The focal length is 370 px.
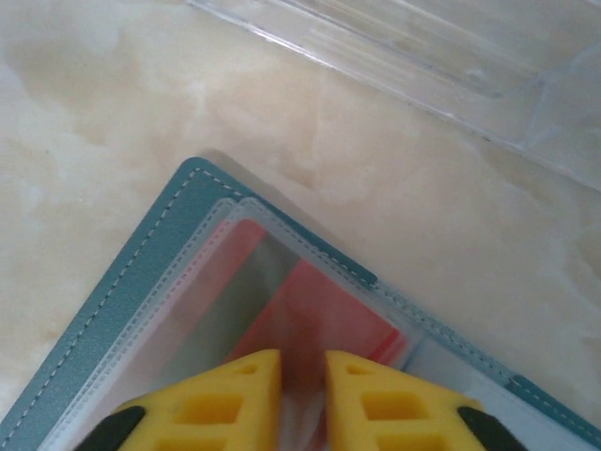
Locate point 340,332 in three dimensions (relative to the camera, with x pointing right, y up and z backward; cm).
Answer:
(1.1, -2.7, -9.8)

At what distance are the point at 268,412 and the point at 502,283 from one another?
7.3cm

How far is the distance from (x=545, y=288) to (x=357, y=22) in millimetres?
89

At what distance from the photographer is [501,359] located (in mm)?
102

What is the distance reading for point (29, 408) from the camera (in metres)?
0.096

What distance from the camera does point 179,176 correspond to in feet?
0.319

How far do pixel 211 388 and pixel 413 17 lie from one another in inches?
4.08

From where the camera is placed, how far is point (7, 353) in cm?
9.7

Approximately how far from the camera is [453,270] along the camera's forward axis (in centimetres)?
10.1

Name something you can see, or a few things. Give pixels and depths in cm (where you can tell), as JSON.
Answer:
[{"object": "clear plastic tray", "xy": [451, 48]}, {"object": "teal card holder", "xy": [123, 283], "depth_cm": 9.7}, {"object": "red credit card", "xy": [324, 304], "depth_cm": 9.7}]

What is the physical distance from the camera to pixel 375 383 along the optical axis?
0.072 meters

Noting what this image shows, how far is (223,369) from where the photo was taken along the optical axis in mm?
78

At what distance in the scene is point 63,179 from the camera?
0.097 m

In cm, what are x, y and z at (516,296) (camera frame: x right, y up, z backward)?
(6.0, -1.9, -10.1)
